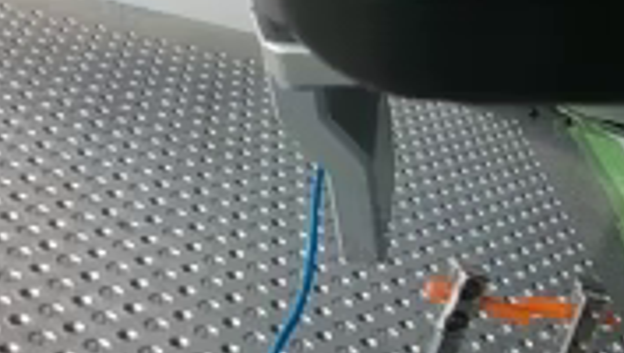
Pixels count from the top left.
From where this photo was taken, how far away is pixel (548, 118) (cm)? Approximately 83.3 centimeters
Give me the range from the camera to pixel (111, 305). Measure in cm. Approximately 46.5 centimeters
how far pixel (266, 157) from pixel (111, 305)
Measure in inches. Approximately 7.7 inches
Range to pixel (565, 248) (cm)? Approximately 61.7 centimeters
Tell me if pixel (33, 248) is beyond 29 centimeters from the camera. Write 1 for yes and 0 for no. 1
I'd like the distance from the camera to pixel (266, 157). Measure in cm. Approximately 64.0 centimeters
